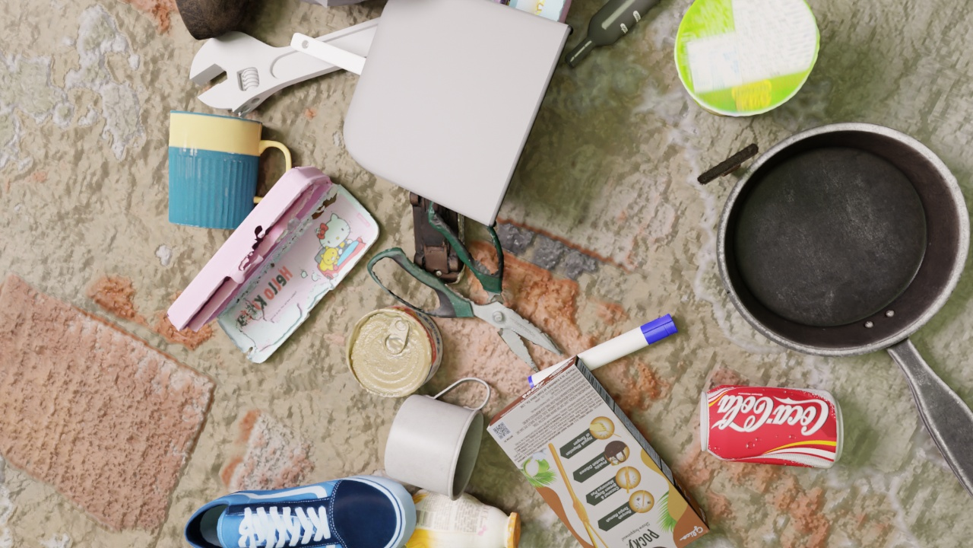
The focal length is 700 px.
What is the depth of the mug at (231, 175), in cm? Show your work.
Edge pixels: (168, 166), (291, 166)
Physical span ≈ 12.0 cm
Span in the image = 291 - 168 = 123 px
Distance = focal length × physical span / span in the image = 700 × 12.0 / 123 = 68.3 cm
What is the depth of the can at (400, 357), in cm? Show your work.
Edge pixels: (346, 352), (442, 352)
Physical span ≈ 9.3 cm
Span in the image = 442 - 346 = 96 px
Distance = focal length × physical span / span in the image = 700 × 9.3 / 96 = 67.8 cm
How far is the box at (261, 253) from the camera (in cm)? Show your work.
Edge pixels: (318, 170), (178, 329)
Physical span ≈ 20.6 cm
Span in the image = √((318 - 178)² + (329 - 170)²) = 212 px
Distance = focal length × physical span / span in the image = 700 × 20.6 / 212 = 68.0 cm
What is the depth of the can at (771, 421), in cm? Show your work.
Edge pixels: (700, 420), (842, 430)
Physical span ≈ 12.0 cm
Span in the image = √((842 - 700)² + (430 - 420)²) = 142 px
Distance = focal length × physical span / span in the image = 700 × 12.0 / 142 = 59.2 cm
